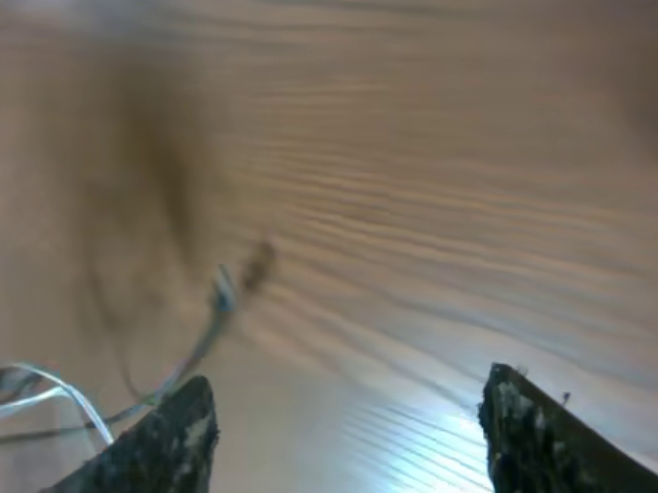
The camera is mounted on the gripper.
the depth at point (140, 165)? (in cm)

38.9 cm.

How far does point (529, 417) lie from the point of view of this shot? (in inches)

2.8 in.

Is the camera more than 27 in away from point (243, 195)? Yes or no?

No.

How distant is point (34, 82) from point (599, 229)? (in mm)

554 mm.

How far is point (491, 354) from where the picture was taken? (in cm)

21.9 cm.

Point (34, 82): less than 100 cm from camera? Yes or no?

Yes.

